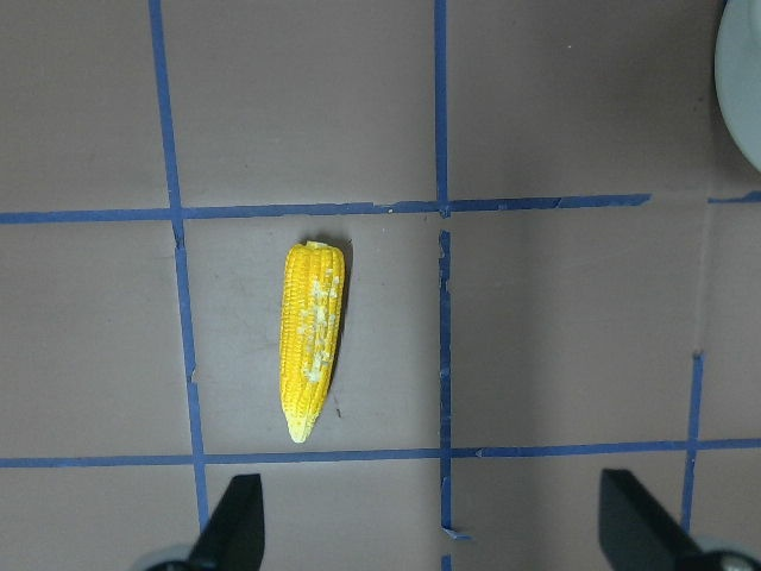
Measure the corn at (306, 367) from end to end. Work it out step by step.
Physical span ≈ 18.4 cm
Endpoints: (300, 442), (317, 243)
Span in the image = √((317 − 300)² + (442 − 243)²) = 200 px
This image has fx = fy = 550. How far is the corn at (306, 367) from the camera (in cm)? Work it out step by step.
Depth = focal length × physical span ÷ span in the image = 550 × 18.4 ÷ 200 = 50.6 cm
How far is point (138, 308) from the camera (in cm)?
51.2
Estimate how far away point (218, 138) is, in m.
0.48
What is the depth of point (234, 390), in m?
0.53
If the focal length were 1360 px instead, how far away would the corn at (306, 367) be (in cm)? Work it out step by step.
Depth = focal length × physical span ÷ span in the image = 1360 × 18.4 ÷ 200 = 125.1 cm
